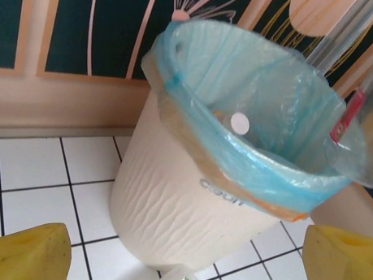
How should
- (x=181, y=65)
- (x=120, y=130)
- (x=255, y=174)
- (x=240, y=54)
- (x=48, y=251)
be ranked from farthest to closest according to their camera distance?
(x=120, y=130), (x=240, y=54), (x=181, y=65), (x=255, y=174), (x=48, y=251)

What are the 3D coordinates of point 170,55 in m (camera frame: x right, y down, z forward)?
(-0.016, -0.086, 0.322)

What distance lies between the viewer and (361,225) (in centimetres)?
69.7

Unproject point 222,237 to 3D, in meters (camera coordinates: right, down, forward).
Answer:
(0.043, 0.116, 0.391)

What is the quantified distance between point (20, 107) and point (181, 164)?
34.8 cm

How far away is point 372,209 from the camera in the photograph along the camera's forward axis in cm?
68.0

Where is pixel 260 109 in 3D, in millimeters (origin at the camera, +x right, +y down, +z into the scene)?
(117, -49, 510)

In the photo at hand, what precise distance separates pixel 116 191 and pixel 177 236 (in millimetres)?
131

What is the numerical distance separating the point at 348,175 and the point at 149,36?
0.369 m

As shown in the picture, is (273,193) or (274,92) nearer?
(273,193)

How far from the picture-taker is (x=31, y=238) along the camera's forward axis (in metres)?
0.081

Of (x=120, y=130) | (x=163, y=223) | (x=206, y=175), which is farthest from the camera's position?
(x=120, y=130)

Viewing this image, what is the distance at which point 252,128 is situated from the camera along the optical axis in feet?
1.689

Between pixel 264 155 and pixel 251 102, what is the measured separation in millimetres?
245

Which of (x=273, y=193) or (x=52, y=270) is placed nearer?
(x=52, y=270)

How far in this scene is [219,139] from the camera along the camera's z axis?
0.285 m

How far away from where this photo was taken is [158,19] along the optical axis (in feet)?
1.647

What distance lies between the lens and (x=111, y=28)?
0.482 m

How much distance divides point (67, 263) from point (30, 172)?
1.496 ft

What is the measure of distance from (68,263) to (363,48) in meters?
0.750

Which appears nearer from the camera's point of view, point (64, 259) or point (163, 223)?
point (64, 259)

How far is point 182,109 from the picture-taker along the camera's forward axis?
0.299m

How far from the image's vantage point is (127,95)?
610mm
